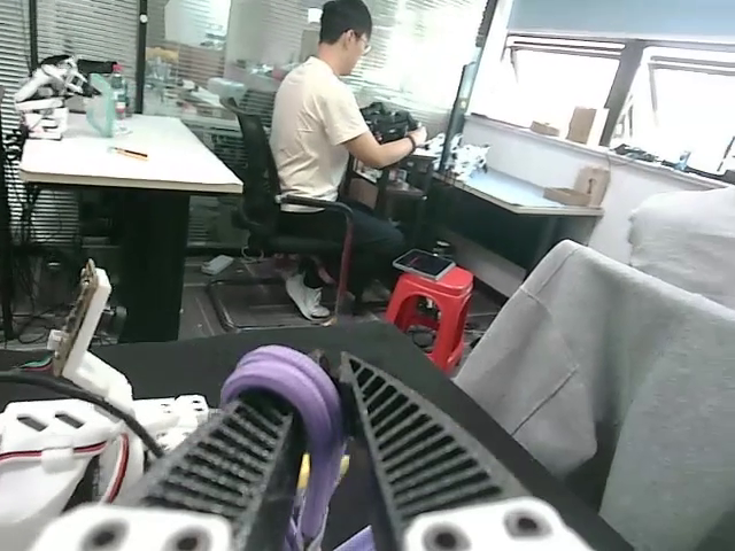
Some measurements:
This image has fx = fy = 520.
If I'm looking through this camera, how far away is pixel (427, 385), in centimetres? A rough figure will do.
70cm

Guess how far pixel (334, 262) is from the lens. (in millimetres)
2164mm

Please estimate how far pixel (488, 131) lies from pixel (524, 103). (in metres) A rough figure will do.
0.26m

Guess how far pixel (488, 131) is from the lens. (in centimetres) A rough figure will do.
323cm

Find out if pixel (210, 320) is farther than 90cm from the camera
yes

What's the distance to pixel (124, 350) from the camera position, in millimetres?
641mm

